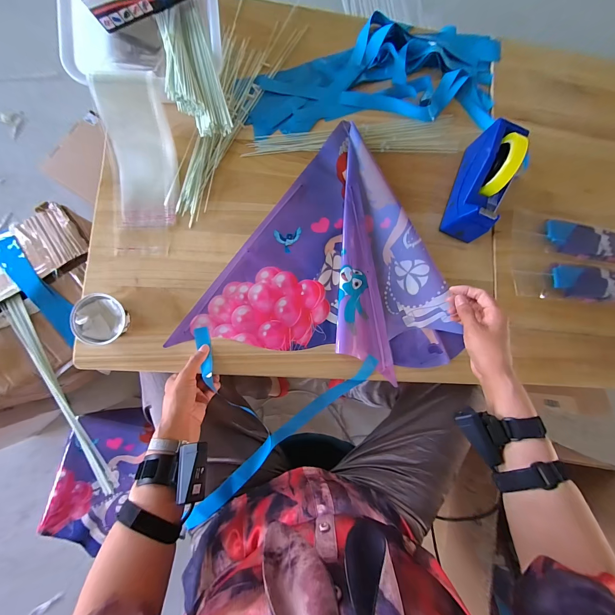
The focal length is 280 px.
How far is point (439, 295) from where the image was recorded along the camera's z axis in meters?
0.55

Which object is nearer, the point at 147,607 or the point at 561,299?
the point at 147,607

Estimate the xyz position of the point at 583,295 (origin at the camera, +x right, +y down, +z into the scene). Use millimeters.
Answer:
(592, -25, 610)

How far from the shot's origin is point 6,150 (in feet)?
3.39

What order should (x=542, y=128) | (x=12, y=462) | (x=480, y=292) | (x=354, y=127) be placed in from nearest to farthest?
(x=480, y=292) < (x=354, y=127) < (x=542, y=128) < (x=12, y=462)

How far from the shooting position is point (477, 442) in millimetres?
382

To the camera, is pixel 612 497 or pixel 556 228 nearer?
pixel 556 228

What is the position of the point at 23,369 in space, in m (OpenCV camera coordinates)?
(-0.663, 0.145, 0.666)

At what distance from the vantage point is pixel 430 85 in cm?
61.0

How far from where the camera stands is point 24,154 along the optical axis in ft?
3.43

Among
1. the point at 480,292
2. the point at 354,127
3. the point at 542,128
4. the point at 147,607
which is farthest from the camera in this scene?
the point at 542,128

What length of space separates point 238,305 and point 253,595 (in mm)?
390

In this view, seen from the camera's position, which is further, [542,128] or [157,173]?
[542,128]

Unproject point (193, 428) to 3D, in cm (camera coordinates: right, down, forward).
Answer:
(-17.5, 18.7, 43.8)

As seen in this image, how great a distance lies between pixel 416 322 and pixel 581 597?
388mm

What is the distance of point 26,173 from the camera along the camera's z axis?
1.05 m

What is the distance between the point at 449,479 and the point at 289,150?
716 mm

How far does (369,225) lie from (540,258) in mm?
387

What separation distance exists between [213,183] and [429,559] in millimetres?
671

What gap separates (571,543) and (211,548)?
1.422 feet

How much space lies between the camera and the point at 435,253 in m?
0.61

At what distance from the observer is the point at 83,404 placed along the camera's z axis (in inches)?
35.10

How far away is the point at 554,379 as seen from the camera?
0.62 metres
